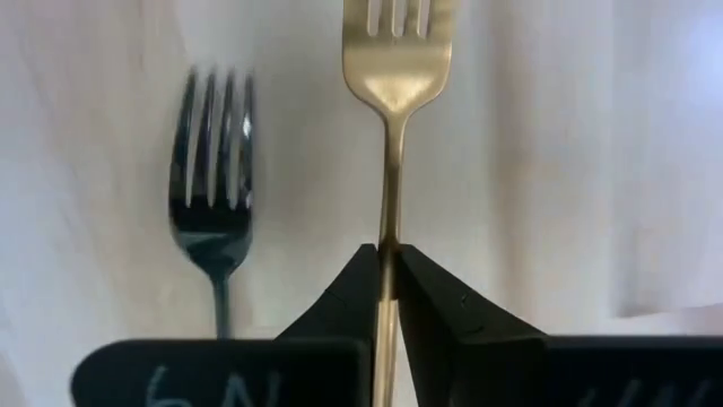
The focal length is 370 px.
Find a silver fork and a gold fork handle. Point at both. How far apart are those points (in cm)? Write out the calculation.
Silver fork: at (209, 185), depth ≈ 10.9 cm
Gold fork handle: at (388, 311), depth ≈ 9.9 cm
Difference in the image plane ≈ 6.3 cm
Depth difference = 10.9 - 9.9 = 1.0 cm
Total distance = √(difference in the image plane² + depth difference²) = √(6.3² + 1.0²) = 6.4 cm
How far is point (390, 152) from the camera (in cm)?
9.2
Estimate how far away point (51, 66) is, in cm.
10.9
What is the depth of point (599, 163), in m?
0.121
